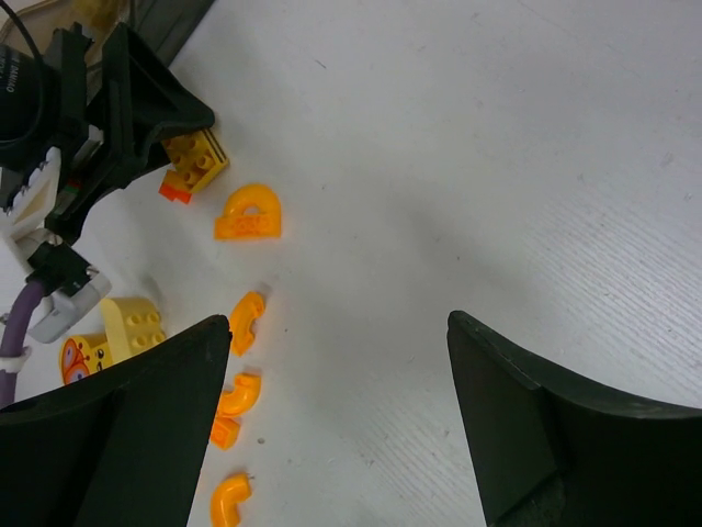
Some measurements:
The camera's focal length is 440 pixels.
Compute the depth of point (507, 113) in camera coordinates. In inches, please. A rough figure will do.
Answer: 9 inches
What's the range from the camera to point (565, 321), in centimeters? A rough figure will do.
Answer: 22 centimeters
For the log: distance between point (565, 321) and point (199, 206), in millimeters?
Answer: 253 millimeters
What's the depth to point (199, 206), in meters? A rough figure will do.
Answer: 0.32 meters
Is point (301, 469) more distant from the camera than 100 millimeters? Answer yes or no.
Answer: yes
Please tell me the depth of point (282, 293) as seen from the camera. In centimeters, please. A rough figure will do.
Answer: 29 centimeters
